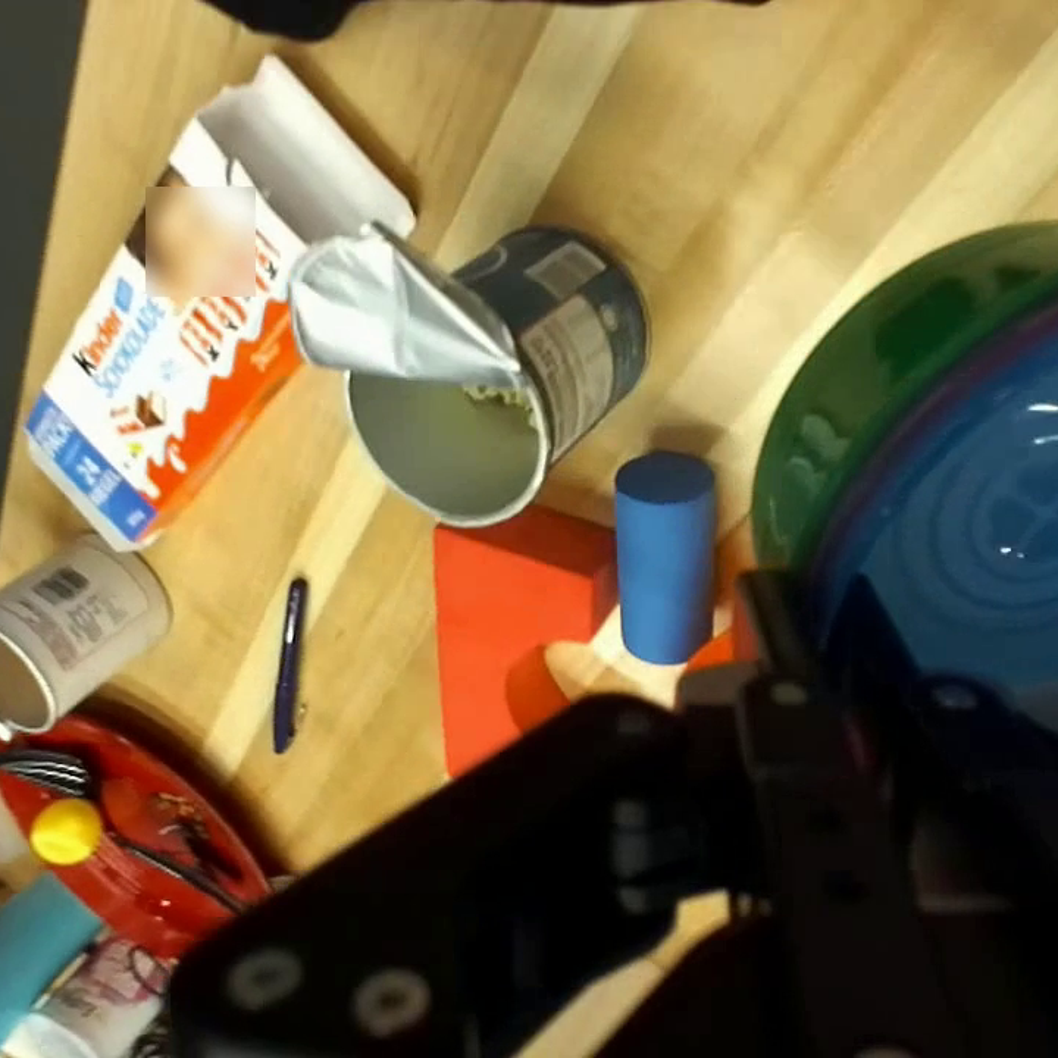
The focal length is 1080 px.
Q1. To centre the Kinder box @ x=177, y=362 in the frame, would a left or right pan of the camera help?
[A] left
[B] right
A1. A

Q2. In a per-half count of items, which half's total, right or left, does the Kinder box @ x=177, y=362 add to?
[A] right
[B] left
A2. B

